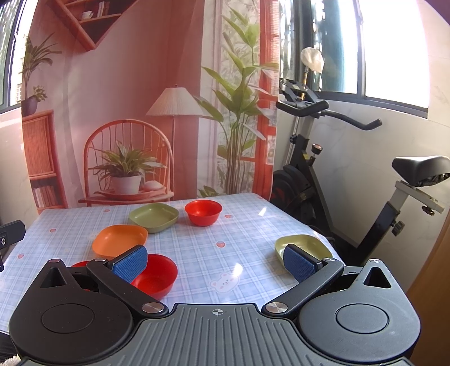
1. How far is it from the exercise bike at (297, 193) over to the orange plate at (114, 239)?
33.9 inches
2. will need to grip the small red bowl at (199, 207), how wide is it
4.2 inches
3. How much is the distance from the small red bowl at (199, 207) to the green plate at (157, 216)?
5.7 inches
